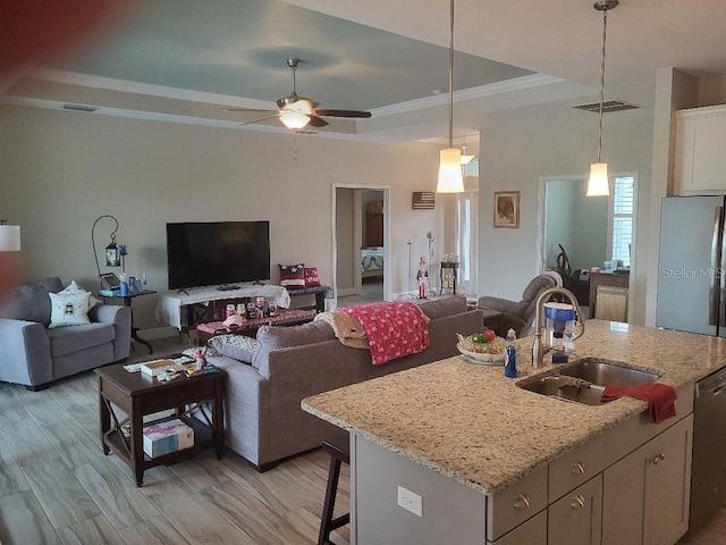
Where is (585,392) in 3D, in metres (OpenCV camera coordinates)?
(1.05, 0.56, 2.68)

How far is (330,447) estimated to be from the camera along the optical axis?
2617 millimetres

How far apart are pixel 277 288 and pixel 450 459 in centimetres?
616

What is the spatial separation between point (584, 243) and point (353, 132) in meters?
4.54

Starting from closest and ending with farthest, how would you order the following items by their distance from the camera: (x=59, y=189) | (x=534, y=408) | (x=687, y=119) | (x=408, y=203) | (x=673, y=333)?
(x=534, y=408) → (x=673, y=333) → (x=687, y=119) → (x=59, y=189) → (x=408, y=203)

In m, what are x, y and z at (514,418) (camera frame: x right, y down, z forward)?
(0.56, 0.54, 2.11)

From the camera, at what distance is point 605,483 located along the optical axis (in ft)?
6.97

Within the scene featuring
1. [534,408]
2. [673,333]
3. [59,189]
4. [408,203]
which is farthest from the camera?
[408,203]

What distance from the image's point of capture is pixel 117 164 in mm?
6703

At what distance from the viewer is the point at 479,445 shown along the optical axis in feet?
6.14

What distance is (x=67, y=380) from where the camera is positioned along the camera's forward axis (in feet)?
17.7

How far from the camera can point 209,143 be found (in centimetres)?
748

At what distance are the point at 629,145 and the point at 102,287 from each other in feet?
21.2

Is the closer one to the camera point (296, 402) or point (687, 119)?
point (296, 402)

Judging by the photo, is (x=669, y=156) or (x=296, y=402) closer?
(x=296, y=402)

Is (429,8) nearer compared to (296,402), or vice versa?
(429,8)

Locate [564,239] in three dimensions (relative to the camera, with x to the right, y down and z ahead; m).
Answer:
(3.53, -0.59, 10.02)

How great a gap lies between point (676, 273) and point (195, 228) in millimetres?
5361

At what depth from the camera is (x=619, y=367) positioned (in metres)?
2.83

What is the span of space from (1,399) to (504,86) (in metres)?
5.81

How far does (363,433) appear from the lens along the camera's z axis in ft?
6.54

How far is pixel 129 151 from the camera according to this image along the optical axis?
680 cm

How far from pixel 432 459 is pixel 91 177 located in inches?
235
